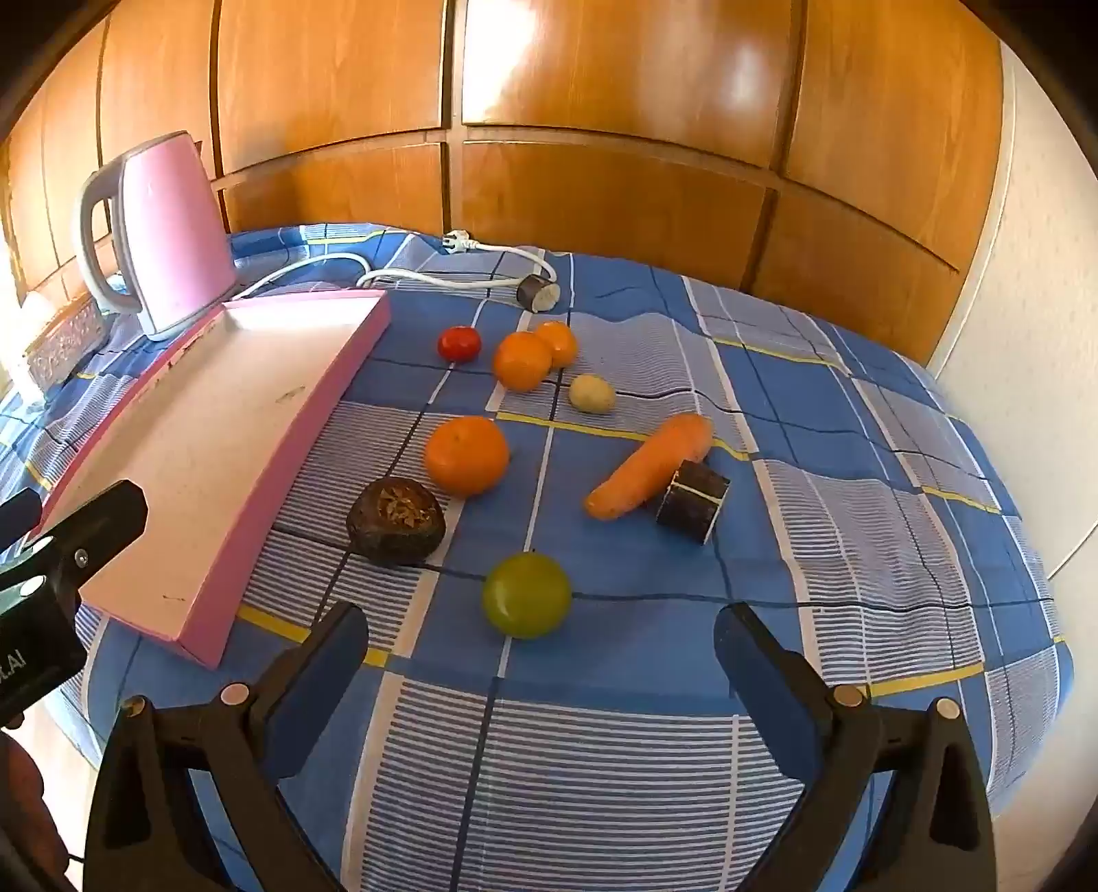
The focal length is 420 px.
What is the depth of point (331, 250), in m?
0.447
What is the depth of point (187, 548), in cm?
16.0
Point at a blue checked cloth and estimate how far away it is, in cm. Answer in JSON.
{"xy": [596, 754], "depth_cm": 12.5}
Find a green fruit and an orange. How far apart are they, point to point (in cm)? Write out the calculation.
Green fruit: pixel (528, 589), depth ≈ 14.3 cm
Orange: pixel (466, 456), depth ≈ 18.8 cm
Gap in the image plane ≈ 5.6 cm
Depth gap = 18.8 - 14.3 = 4.5 cm
Total distance = sqrt(gap in the image plane^2 + depth gap^2) = sqrt(5.6^2 + 4.5^2) = 7.2 cm
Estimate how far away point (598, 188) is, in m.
0.402
